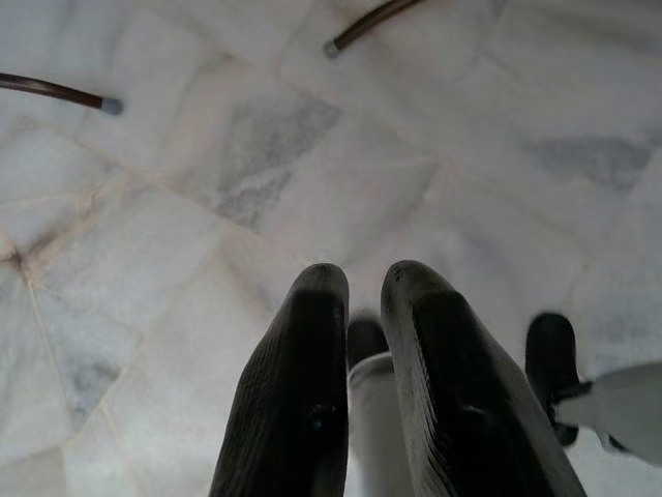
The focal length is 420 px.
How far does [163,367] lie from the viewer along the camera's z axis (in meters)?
0.675

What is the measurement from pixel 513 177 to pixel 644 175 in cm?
20.8

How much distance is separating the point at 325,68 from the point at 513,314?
1.651 feet

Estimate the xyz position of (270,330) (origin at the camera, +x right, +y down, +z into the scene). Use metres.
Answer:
(-0.011, 0.015, 0.075)

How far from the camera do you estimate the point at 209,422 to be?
0.663m

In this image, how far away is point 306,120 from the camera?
2.287ft

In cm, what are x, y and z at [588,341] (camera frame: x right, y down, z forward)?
(39.3, 14.4, 64.5)

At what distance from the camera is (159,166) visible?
0.706 metres

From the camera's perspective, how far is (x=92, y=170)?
713 mm

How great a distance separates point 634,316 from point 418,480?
736 millimetres

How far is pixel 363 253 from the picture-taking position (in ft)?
2.205

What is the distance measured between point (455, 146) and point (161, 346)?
0.576m

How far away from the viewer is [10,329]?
0.694 m

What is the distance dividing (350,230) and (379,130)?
0.171 m

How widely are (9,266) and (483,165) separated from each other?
31.74 inches

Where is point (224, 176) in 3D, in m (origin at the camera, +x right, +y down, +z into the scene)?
(-0.182, -0.119, 0.697)

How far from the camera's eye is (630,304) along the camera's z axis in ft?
2.118

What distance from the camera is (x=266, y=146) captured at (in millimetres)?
697
